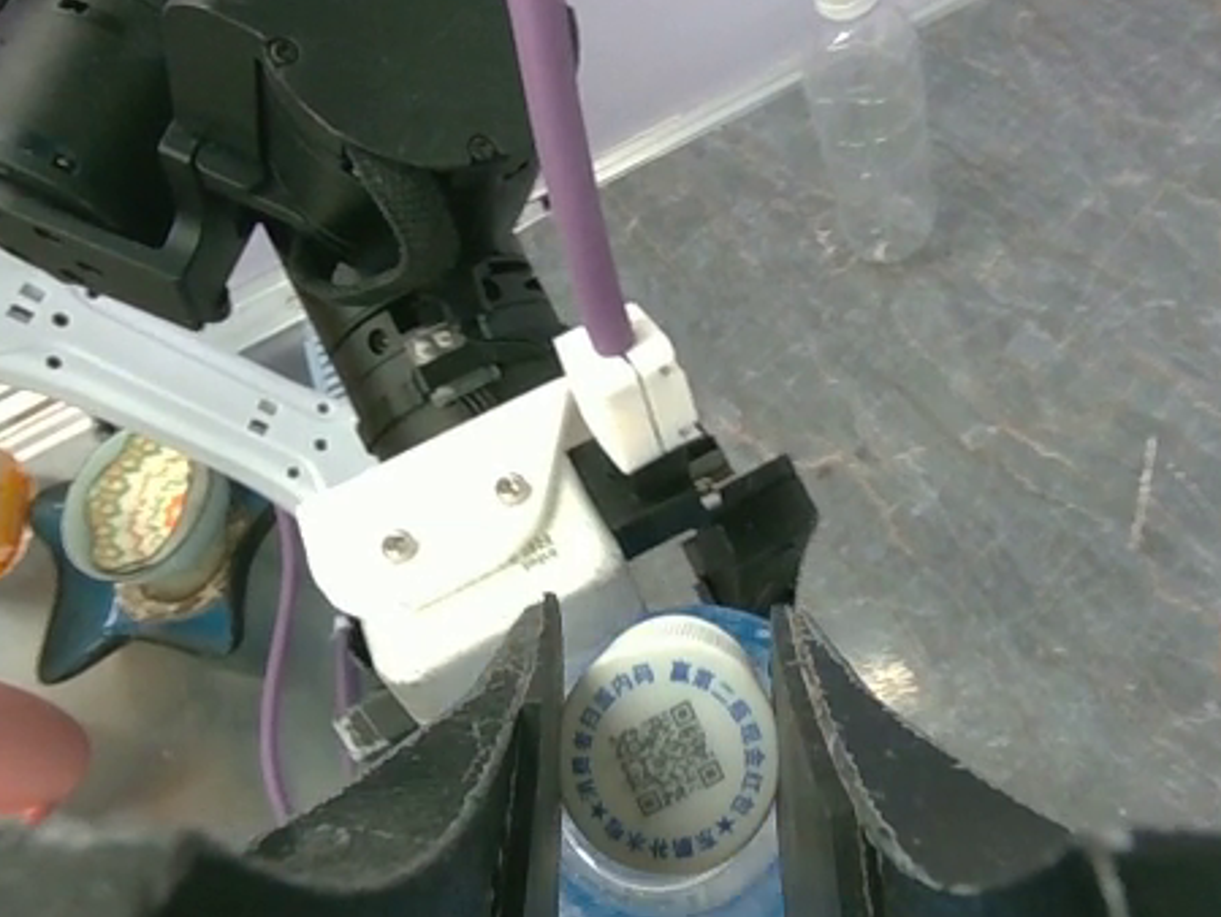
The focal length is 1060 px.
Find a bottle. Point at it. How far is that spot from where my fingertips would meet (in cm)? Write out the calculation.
Where the fingertips would meet: at (678, 634), depth ≈ 14.9 cm
Bottle: at (864, 82), depth ≈ 55.1 cm
Ahead = object depth - fingertip depth = 55.1 - 14.9 = 40.2 cm
Right of the fingertips ≈ 9.1 cm
Down from the fingertips ≈ -23.1 cm
Distance = √(ahead² + right² + down²) = √(40.2² + 9.1² + (-23.1)²) = 47.2 cm
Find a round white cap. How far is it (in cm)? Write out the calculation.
Position in the image: (671, 725)
Opposite edges: (670, 617), (670, 874)
Apparent span = 874 - 617 = 257 px
Physical span ≈ 3.1 cm
Depth = focal length × physical span / apparent span = 1060 × 3.1 / 257 = 12.8 cm
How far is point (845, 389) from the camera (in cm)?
65.5
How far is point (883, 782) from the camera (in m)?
0.086
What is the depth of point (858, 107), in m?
0.564
